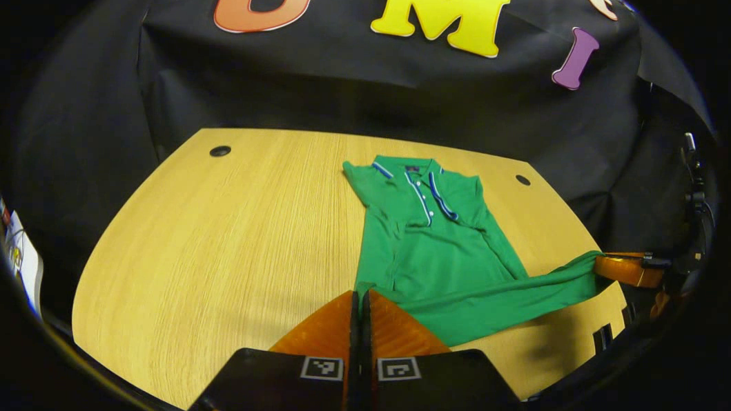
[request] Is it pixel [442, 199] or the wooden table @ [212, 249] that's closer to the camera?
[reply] the wooden table @ [212, 249]
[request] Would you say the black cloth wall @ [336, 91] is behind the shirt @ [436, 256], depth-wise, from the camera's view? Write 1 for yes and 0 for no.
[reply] 1
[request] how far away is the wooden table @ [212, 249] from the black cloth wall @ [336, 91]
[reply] 17.1 in
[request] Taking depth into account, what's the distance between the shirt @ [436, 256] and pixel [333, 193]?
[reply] 8.0 in
